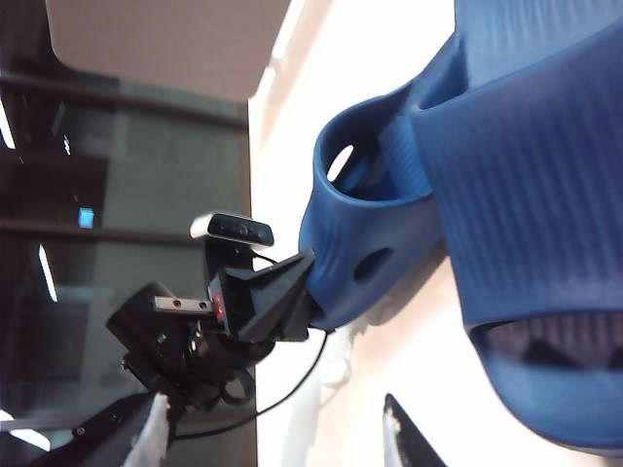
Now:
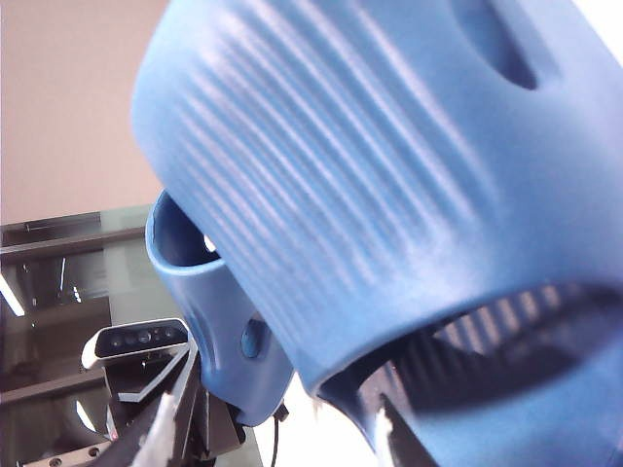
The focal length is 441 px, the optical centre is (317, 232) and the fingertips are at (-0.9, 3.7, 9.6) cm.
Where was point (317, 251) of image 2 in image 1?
[554, 246]
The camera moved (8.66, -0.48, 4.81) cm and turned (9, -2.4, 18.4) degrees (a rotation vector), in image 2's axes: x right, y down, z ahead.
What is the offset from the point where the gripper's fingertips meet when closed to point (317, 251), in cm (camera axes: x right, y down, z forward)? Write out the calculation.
Match in image 1: (554, 246)
Lens distortion: small
Without the rotation = (554, 246) rotated by (-9, 2.4, -18.4) degrees = (582, 235)
Shift in x = 582 − 317 = 265 px
Pixels from centre = 582 − 317 = 265 px
Depth = (focal length × move right − pixels from centre × move ahead) / shift = (441 × 8.66 − 265 × 4.81) / 265 = (3819.06 − 1274.65) / 265 = 2544.41 / 265 = 9.6 cm
Right of the camera = (x − centre x) × depth / focal length = (317 − 317) × 9.6 / 441 = 0.0 cm
Down from the camera = (y − centre y) × depth / focal length = (251 − 232) × 9.6 / 441 = 0.4 cm
From the fingertips = (right, down, depth) − fingertips = (0.0, 0.4, 9.6) − (-0.9, 3.7, 9.6) = (0.9, -3.3, 0.0) cm
Between the fingers? no
